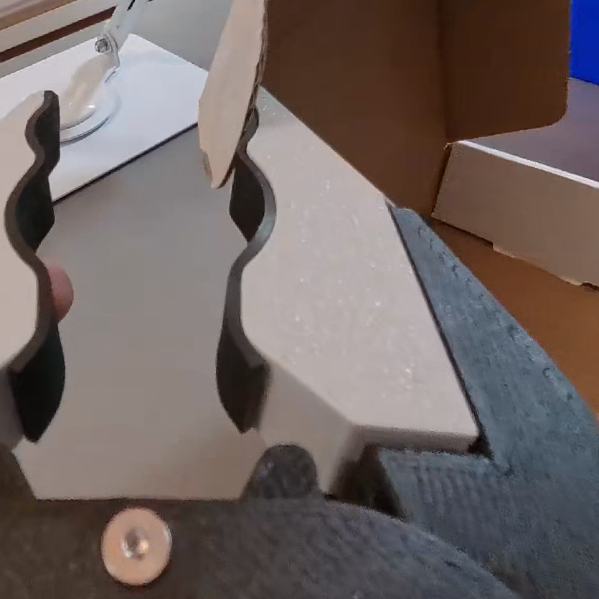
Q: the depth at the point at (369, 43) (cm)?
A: 20.7cm.
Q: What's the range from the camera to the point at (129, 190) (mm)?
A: 340mm.
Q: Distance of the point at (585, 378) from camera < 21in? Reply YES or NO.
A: YES.
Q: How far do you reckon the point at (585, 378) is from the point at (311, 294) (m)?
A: 0.229m.
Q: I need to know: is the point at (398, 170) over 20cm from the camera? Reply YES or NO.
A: YES.
